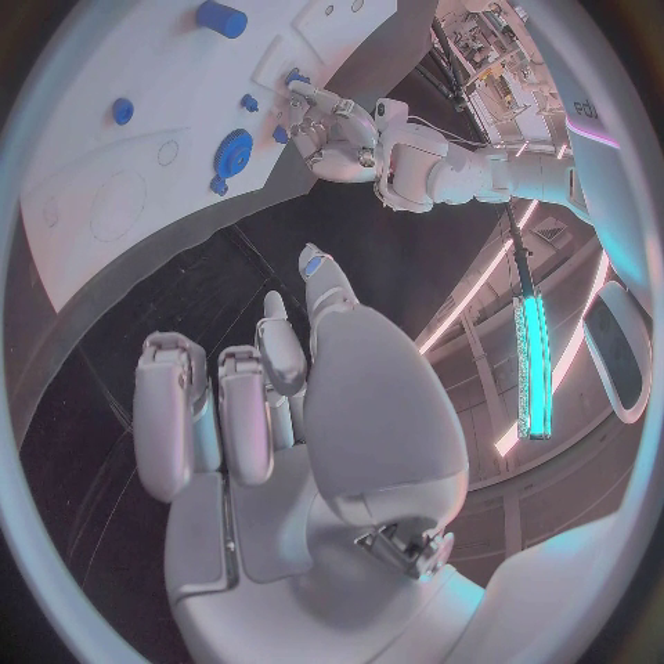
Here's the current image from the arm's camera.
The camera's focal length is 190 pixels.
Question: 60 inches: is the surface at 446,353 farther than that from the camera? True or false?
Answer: true

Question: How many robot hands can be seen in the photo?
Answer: Two

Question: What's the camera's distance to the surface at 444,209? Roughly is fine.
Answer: 39 inches

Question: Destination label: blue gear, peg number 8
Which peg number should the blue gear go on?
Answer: The blue gear should go on peg number 8.

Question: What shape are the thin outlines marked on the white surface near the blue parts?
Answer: Circles

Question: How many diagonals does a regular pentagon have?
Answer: Five diagonals

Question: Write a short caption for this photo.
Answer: A robot works beside a white surface with blue plastic parts on it.

